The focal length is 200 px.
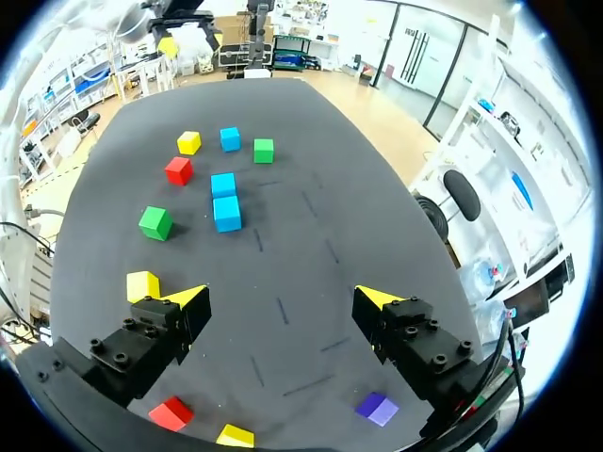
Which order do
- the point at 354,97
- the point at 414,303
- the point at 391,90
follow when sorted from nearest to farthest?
the point at 414,303, the point at 354,97, the point at 391,90

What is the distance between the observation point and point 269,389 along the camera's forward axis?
144 millimetres

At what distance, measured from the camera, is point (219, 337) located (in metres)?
0.168

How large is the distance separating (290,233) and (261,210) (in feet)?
0.165

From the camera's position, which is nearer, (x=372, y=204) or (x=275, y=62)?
(x=372, y=204)

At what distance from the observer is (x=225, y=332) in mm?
172

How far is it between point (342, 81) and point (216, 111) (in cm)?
370.7

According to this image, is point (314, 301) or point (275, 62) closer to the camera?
point (314, 301)

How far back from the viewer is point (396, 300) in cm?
7.6

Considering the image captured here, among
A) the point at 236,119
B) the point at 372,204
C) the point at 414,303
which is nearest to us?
the point at 414,303

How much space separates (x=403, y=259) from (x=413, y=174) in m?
1.810

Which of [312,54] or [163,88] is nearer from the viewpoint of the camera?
[163,88]

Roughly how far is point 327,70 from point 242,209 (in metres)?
4.518

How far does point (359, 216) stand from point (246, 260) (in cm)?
17.1

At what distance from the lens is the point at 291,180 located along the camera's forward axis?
11.87 inches

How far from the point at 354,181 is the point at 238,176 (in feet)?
0.621

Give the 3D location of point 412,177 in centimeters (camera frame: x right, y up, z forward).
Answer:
(117.4, 40.5, 161.2)

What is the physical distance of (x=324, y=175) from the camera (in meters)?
0.317

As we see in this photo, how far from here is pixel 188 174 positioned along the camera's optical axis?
273 millimetres

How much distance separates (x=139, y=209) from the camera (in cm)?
23.5

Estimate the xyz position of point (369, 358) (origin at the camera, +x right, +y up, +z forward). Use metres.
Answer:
(0.091, -0.156, 0.170)

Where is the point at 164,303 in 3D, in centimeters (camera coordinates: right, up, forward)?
(-5.3, -3.5, 6.7)

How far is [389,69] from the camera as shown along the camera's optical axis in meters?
2.803
